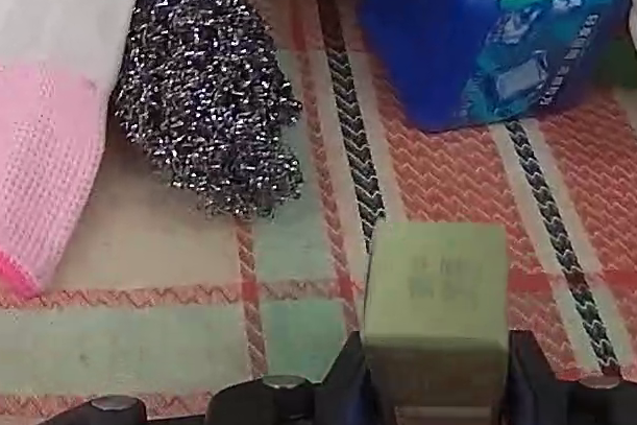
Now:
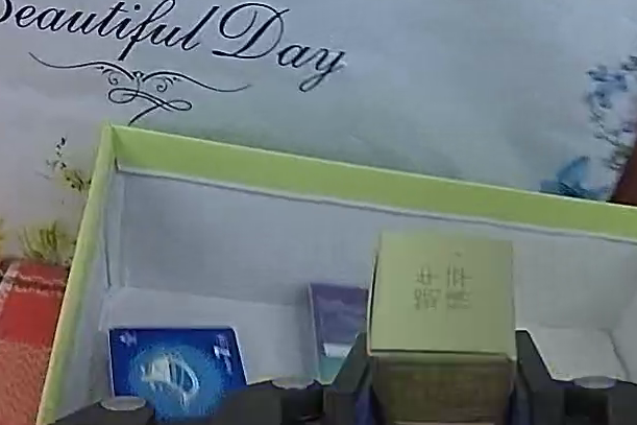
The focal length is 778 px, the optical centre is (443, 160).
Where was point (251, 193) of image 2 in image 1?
out of view
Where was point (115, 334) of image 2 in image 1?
out of view
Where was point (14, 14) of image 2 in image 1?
out of view
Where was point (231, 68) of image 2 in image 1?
out of view
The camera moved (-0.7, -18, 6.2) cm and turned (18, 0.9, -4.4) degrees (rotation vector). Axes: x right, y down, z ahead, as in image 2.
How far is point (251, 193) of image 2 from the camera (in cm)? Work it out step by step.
Match in image 1: out of view, so can't triangulate
Depth ≈ 32.0 cm
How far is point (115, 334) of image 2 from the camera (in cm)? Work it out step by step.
Match in image 1: out of view, so can't triangulate
Depth ≈ 29.6 cm
